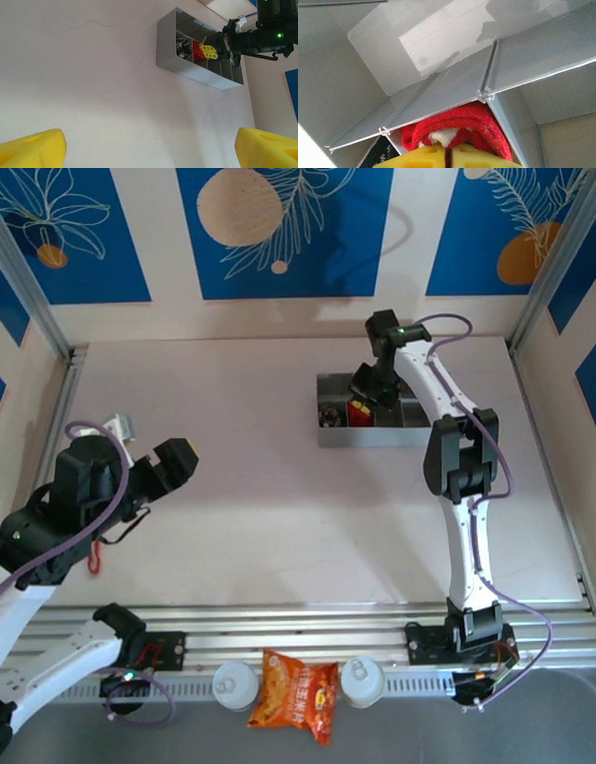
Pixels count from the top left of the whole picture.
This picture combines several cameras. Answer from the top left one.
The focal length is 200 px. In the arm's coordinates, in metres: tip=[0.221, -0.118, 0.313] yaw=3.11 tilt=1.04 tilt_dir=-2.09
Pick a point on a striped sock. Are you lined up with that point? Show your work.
Striped sock: pixel (183, 47)
Where the gripper would land if it went straight down: (33, 149)
Offset right in the picture ≈ 0.270 m
Offset up in the picture ≈ 0.235 m
Picture right, in the arm's axes = (cos(yaw), sin(yaw)) = (cos(3.11), sin(3.11)) = (-1.000, 0.032)
Picture up, in the arm's axes = (-sin(yaw), cos(yaw)) = (-0.032, -1.000)
Move = offset right · picture right + offset up · picture up = 0.270 · (-1.000, 0.032) + 0.235 · (-0.032, -1.000) = (-0.278, -0.226) m
Target = tip + move = (0.221, -0.118) + (-0.278, -0.226) = (-0.057, -0.344) m
Distance to move = √((-0.278)² + (-0.226)²) = 0.358 m
Lined up (within 0.02 m)? 0.358 ≥ 0.02, so no
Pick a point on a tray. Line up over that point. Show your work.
Tray: pixel (186, 66)
Where the gripper would land if it went straight down: (33, 149)
Offset right in the picture ≈ 0.308 m
Offset up in the picture ≈ 0.204 m
Picture right, in the arm's axes = (cos(yaw), sin(yaw)) = (cos(3.11), sin(3.11)) = (-1.000, 0.032)
Picture up, in the arm's axes = (-sin(yaw), cos(yaw)) = (-0.032, -1.000)
Move = offset right · picture right + offset up · picture up = 0.308 · (-1.000, 0.032) + 0.204 · (-0.032, -1.000) = (-0.315, -0.194) m
Target = tip + move = (0.221, -0.118) + (-0.315, -0.194) = (-0.094, -0.312) m
Distance to move = √((-0.315)² + (-0.194)²) = 0.370 m
Lined up before moving (within 0.02 m)? 0.370 ≥ 0.02, so no
